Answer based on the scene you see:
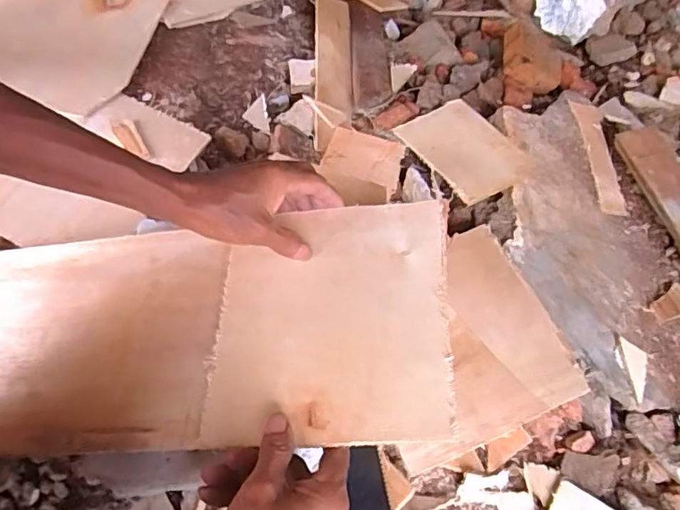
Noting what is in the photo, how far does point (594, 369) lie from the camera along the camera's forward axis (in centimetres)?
57.1

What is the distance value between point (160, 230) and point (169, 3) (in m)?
0.39

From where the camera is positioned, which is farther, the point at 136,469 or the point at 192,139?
the point at 192,139

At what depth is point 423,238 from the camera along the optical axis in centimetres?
46.6

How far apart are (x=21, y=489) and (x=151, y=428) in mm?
228

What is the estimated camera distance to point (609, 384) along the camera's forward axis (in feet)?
1.86

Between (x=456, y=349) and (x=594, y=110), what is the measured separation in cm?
47.3

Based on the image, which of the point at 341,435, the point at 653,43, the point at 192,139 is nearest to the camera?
the point at 341,435

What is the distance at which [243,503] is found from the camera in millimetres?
346

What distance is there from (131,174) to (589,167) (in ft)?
1.95

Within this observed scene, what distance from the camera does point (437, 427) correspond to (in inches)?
14.95

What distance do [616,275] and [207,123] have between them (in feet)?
1.76

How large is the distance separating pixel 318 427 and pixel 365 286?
0.12 m

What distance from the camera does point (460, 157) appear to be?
2.315 feet

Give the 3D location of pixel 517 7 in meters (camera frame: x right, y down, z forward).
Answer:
(0.323, -0.452, 1.002)

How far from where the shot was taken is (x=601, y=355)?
57.4cm

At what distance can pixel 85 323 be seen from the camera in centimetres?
51.4

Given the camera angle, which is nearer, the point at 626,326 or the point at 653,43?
the point at 626,326

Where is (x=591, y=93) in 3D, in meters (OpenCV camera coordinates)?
(0.390, -0.250, 0.852)

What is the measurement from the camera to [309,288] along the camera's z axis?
1.525ft

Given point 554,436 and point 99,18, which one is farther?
point 99,18

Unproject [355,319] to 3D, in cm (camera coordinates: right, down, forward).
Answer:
(1.2, 5.1, 43.7)

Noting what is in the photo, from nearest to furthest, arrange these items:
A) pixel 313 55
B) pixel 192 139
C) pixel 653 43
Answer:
pixel 192 139
pixel 313 55
pixel 653 43
